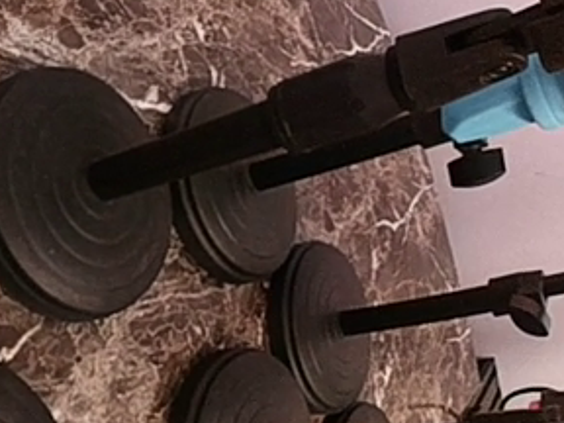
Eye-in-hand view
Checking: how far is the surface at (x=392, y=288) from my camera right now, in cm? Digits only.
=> 56.8
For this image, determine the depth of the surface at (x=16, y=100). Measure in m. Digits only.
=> 0.243
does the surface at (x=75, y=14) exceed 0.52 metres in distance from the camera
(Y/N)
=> N
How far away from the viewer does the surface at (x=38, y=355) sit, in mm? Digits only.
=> 245
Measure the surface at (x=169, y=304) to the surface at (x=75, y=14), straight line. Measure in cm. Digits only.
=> 14.8
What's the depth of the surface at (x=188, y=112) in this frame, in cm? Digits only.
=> 34.3
